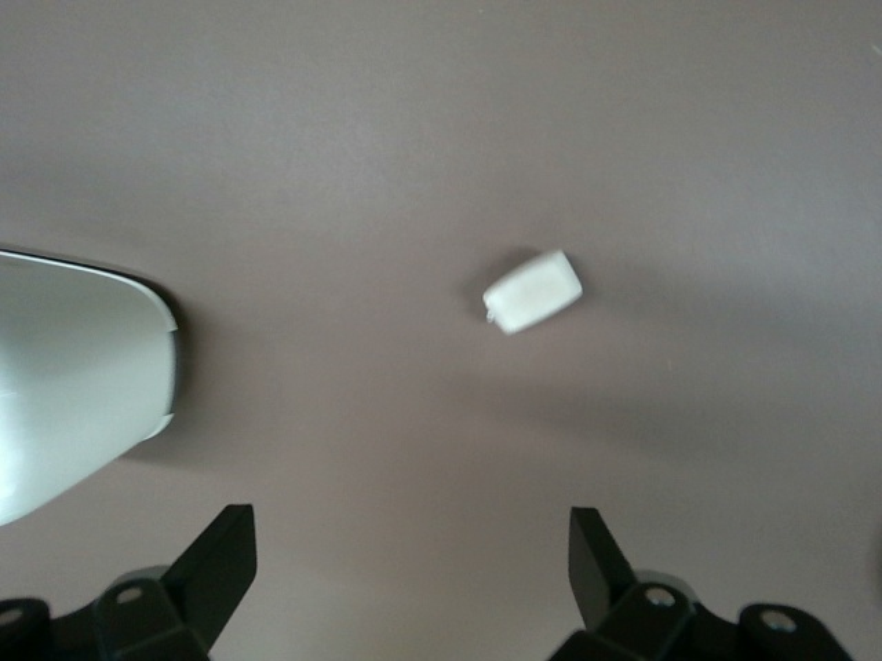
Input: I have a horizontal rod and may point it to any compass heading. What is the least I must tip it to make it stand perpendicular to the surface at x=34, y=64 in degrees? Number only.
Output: 90
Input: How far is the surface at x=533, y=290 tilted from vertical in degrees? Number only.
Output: 86
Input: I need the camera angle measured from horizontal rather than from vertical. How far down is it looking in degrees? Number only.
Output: 77
